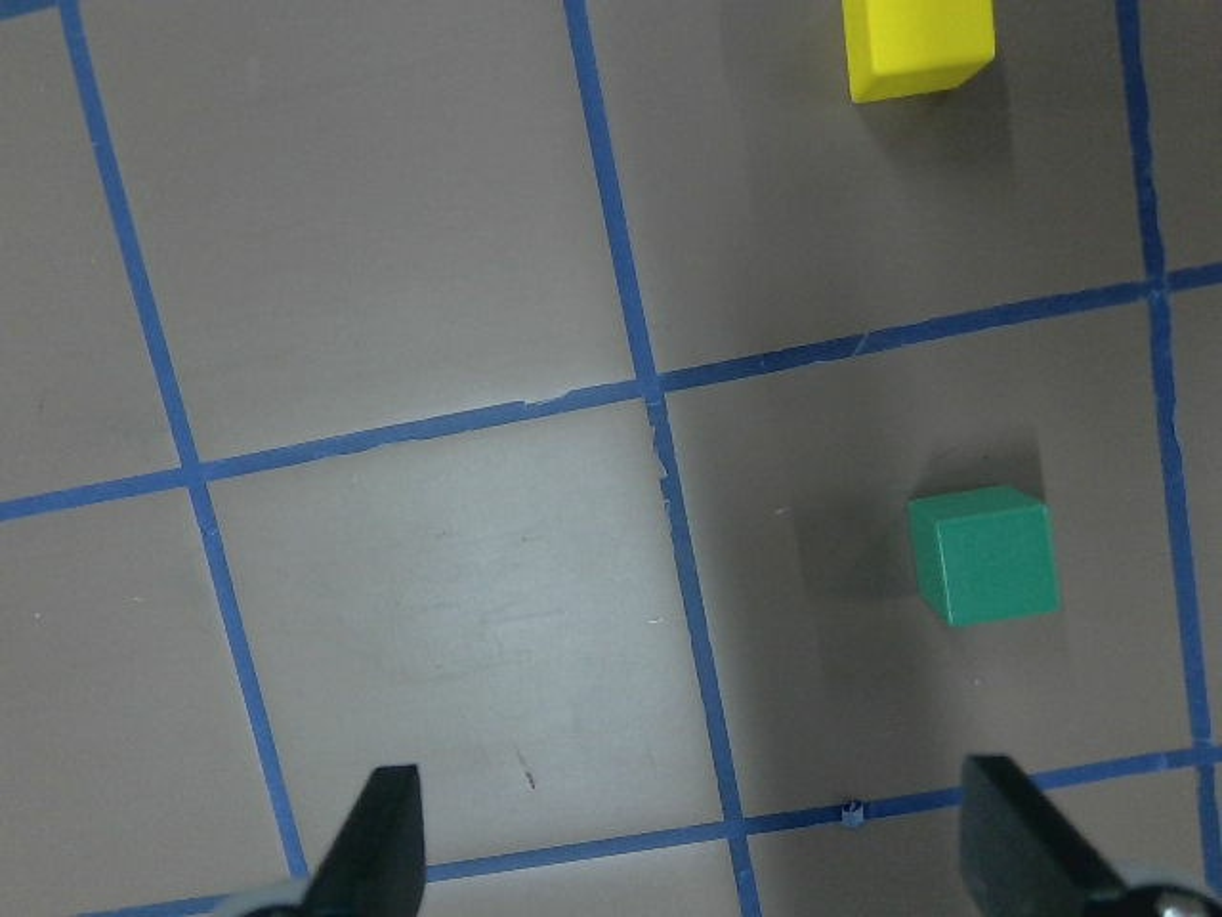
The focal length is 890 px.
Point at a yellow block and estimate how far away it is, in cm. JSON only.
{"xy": [909, 46], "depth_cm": 35.6}
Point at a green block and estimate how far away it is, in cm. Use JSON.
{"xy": [982, 543], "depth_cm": 38.8}
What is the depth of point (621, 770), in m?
0.467
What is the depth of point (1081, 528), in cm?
43.3
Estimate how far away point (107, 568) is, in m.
0.465
